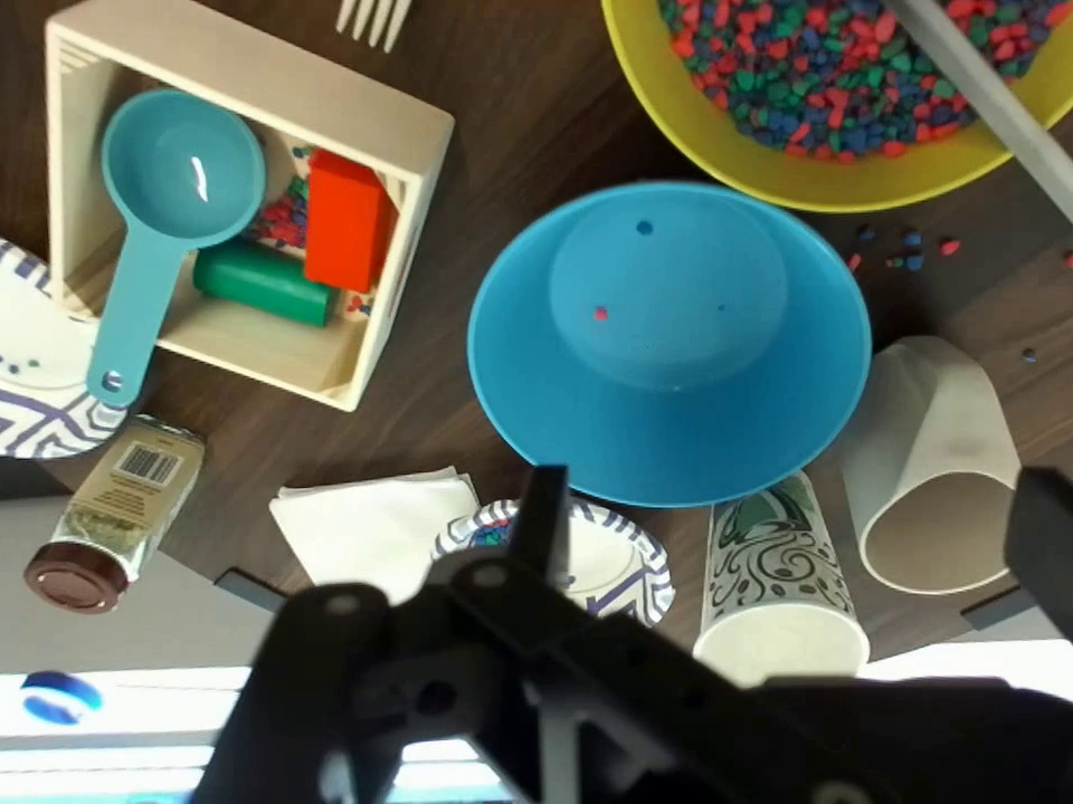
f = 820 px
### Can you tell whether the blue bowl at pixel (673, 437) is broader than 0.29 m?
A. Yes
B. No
B

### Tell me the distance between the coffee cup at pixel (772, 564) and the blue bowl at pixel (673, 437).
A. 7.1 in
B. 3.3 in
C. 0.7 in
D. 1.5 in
B

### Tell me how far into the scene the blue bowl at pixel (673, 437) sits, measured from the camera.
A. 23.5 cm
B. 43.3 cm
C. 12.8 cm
B

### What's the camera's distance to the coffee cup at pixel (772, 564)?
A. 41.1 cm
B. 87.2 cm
A

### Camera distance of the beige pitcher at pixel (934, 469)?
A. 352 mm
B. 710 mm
A

